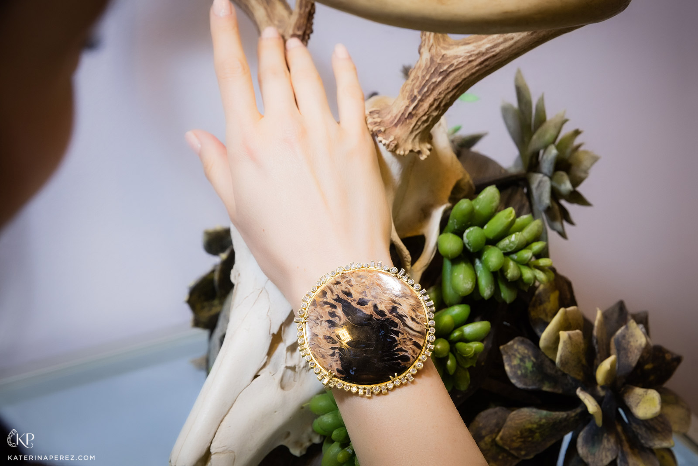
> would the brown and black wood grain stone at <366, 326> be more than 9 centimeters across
no
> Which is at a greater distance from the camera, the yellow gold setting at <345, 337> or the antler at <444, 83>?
the antler
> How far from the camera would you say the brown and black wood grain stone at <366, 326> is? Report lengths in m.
0.246 meters
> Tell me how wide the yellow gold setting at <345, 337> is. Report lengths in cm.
7.1 centimeters
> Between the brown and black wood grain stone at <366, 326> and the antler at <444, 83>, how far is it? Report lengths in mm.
161 millimeters
